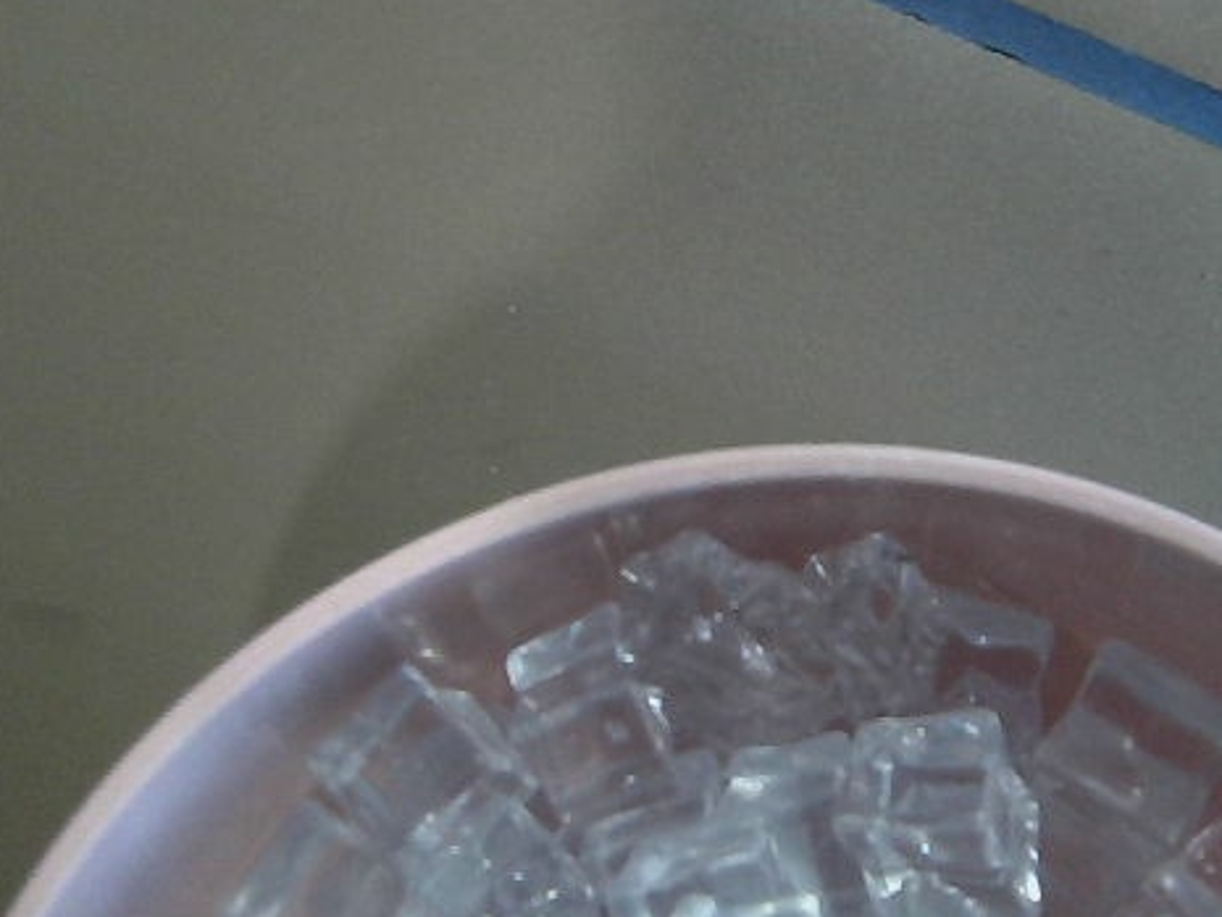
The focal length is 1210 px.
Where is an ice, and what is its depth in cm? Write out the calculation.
Position in the image: (419, 747)
Edges: (358, 819), (485, 713)
Size in the image = √((485 − 358)² + (819 − 713)²) = 165 px
True size ≈ 2.3 cm
Distance from the camera = focal length × true size / size in the image = 1210 × 2.3 / 165 = 16.9 cm
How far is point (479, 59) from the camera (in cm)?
22.8
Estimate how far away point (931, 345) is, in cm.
22.9
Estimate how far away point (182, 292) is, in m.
0.227
